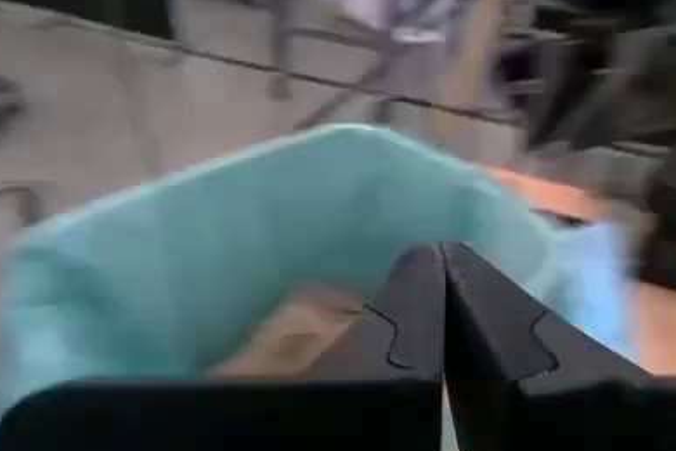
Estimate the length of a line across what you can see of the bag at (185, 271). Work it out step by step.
True size ≈ 24.8 cm
Endpoints: (1, 313), (513, 197)
Apparent size = √((513 − 1)² + (313 − 197)²) = 525 px
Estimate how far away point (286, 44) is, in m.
2.980
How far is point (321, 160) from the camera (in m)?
0.351
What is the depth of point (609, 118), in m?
0.305
